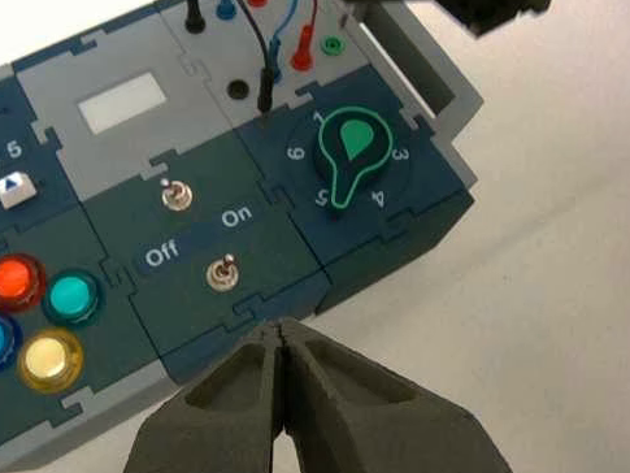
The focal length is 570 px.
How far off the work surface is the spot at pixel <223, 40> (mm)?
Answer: 88 mm
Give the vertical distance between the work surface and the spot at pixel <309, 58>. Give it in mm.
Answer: 92 mm
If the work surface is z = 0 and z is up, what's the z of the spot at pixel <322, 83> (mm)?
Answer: 88 mm
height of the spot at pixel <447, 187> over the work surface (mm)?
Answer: 88 mm
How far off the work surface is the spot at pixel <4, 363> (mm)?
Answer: 90 mm
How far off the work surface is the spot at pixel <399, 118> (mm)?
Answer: 88 mm
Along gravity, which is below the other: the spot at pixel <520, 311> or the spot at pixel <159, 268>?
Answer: The spot at pixel <520, 311>
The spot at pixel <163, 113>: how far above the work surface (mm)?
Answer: 88 mm
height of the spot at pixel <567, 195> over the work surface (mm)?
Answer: 0 mm
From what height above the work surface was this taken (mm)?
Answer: 381 mm
